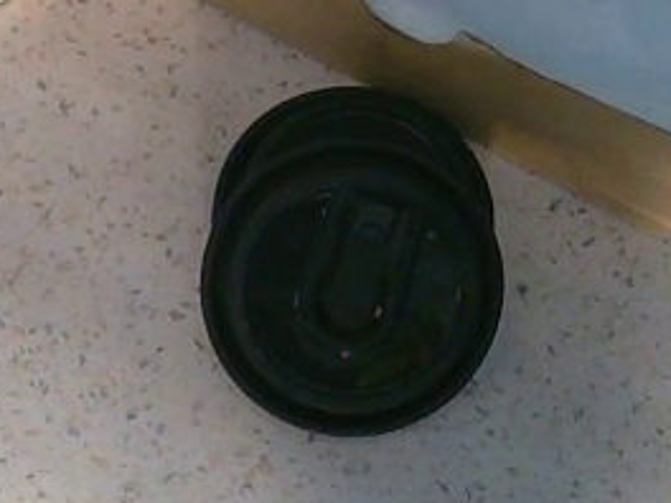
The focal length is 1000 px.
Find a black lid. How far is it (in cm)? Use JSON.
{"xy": [354, 273], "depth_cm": 28.3}
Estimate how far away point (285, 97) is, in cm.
33.7
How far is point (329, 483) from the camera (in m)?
0.303
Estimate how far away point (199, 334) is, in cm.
31.6
